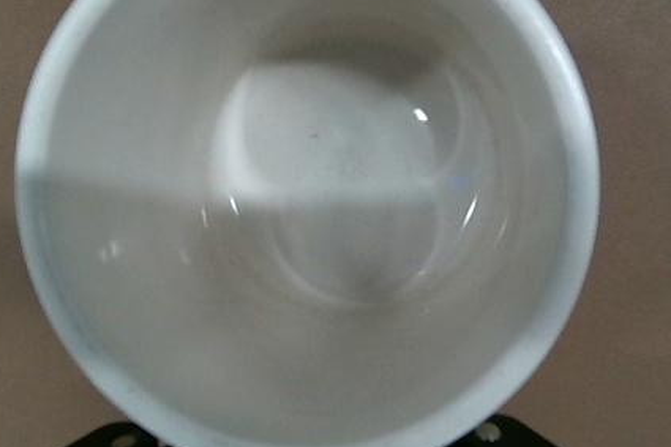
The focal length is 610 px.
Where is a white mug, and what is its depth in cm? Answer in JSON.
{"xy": [308, 160], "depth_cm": 17.9}
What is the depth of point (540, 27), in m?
0.099
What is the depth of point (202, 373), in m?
0.117
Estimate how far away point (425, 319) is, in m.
0.159
